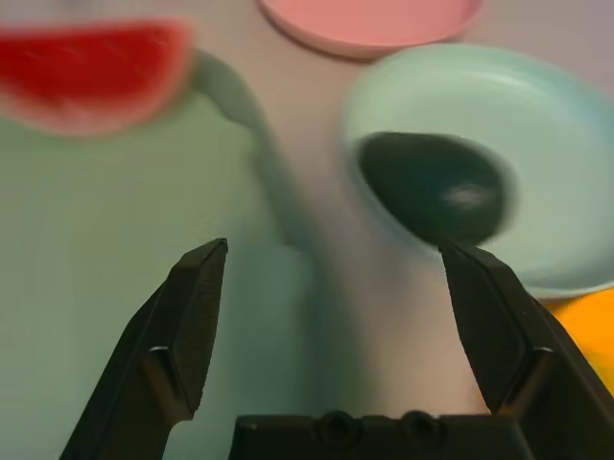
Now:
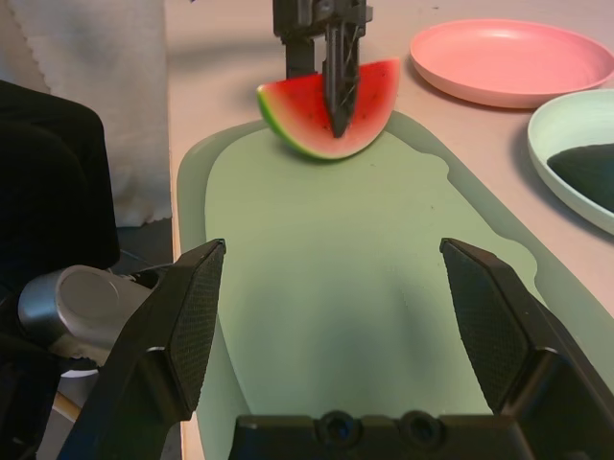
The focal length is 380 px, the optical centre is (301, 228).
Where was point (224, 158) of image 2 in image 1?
out of view
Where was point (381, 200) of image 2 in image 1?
[164, 191]
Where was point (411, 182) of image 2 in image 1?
[207, 164]
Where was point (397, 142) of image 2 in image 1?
[209, 104]
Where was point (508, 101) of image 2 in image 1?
[350, 51]
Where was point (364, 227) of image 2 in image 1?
[131, 231]
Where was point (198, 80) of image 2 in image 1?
out of view
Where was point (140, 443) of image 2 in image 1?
on the gripper
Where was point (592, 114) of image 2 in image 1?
[436, 74]
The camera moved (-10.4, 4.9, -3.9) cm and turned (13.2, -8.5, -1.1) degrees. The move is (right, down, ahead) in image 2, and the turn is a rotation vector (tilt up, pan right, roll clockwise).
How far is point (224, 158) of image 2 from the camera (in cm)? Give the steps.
Same point in image 1: out of view, so can't triangulate
Depth by eye ≈ 30.9 cm
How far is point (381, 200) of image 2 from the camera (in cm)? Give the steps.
Same point in image 1: (164, 191)
Lens distortion: small
Without the rotation = (164, 191) rotated by (-13.2, 8.5, 1.1) degrees = (225, 277)
Shift in x = 225 - 381 = -156 px
Pixels from centre = 225 - 301 = -76 px
Depth = (focal length * move right - pixels from centre * move ahead) / shift = (380 * (-10.4) - (-76) * (-3.9)) / (-156) = (-3952 - 296.4) / (-156) = -4248.4 / (-156) = 27.2 cm
